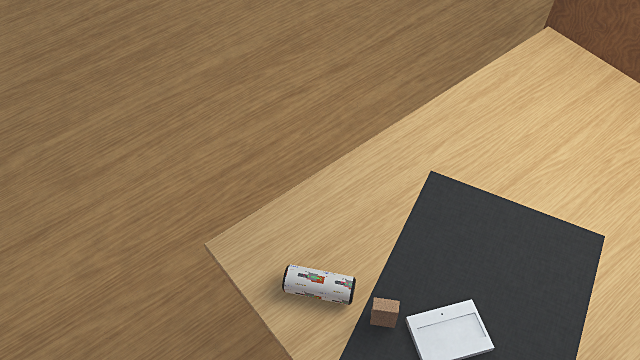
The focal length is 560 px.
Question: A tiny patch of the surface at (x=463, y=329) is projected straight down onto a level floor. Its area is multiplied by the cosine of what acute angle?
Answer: 0 deg

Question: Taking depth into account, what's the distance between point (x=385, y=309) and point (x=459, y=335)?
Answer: 15.3 centimetres

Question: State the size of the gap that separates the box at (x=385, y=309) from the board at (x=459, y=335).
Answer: 1.9 centimetres

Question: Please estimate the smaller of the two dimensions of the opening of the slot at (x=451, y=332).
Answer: 4.8 centimetres

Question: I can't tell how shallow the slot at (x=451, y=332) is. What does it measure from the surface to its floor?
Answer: 0.6 centimetres

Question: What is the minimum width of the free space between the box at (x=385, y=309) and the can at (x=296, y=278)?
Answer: 3.9 centimetres

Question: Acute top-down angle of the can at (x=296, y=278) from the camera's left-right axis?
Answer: 12 deg

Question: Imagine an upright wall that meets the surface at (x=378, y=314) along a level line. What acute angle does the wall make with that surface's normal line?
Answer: 88 deg

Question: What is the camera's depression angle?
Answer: 54 deg

